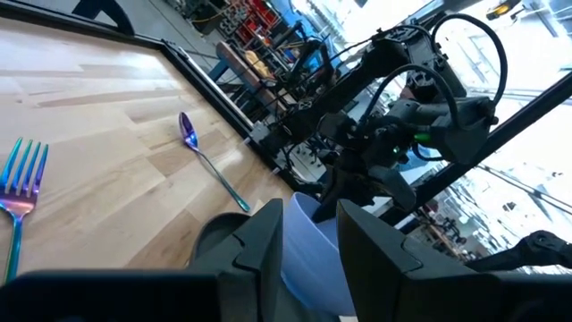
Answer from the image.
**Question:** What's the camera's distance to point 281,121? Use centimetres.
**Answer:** 75.2 centimetres

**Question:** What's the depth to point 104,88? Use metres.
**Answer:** 0.425 metres

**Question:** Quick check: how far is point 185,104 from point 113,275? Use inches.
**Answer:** 25.1 inches

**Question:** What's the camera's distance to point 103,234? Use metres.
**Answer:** 0.261 metres

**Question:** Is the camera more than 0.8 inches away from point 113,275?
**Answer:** Yes

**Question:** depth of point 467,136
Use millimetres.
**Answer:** 349 millimetres

